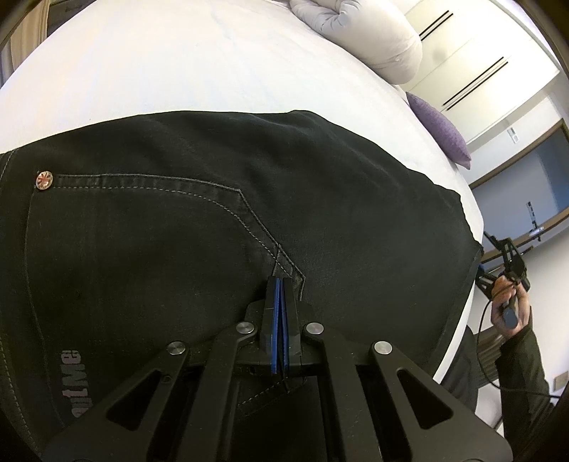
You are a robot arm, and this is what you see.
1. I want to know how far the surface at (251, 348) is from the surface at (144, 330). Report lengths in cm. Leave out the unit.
6
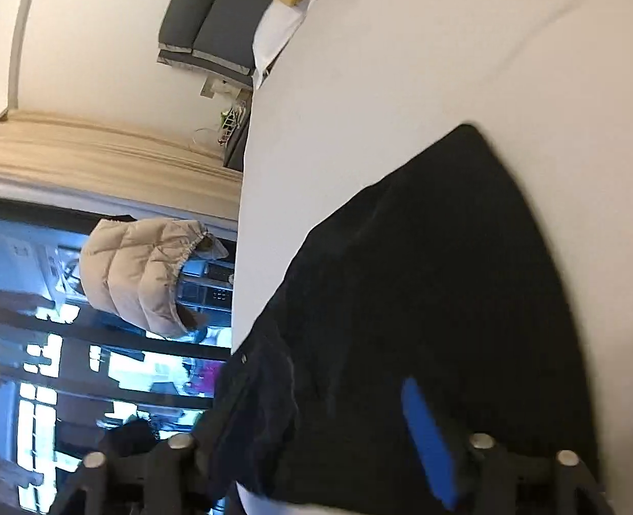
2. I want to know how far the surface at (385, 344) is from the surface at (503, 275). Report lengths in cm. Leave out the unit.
9
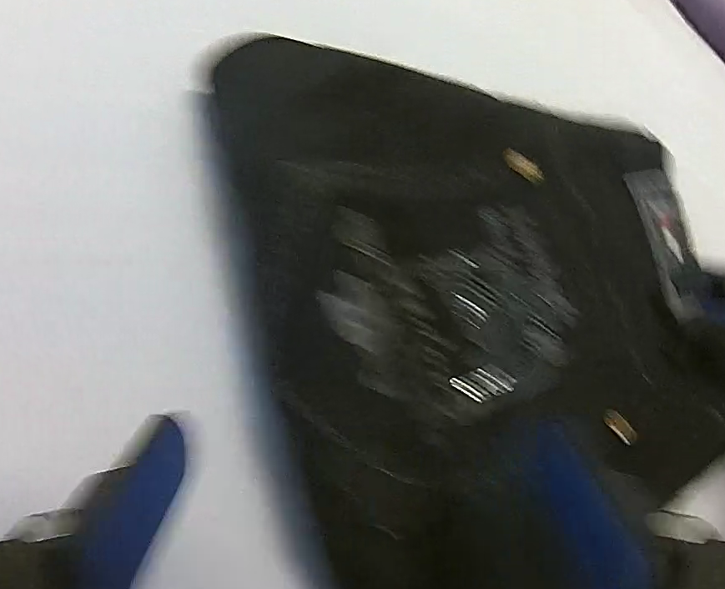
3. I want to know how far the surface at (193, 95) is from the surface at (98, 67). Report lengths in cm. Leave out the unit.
5
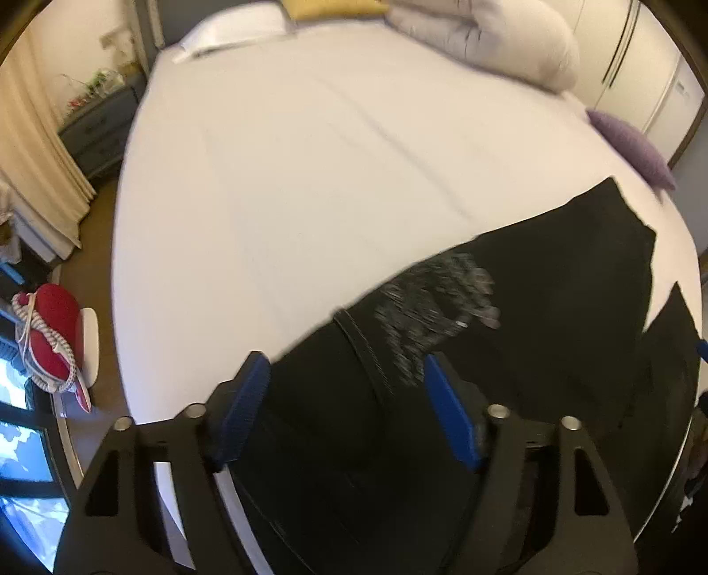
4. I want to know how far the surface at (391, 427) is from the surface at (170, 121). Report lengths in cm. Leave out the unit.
47
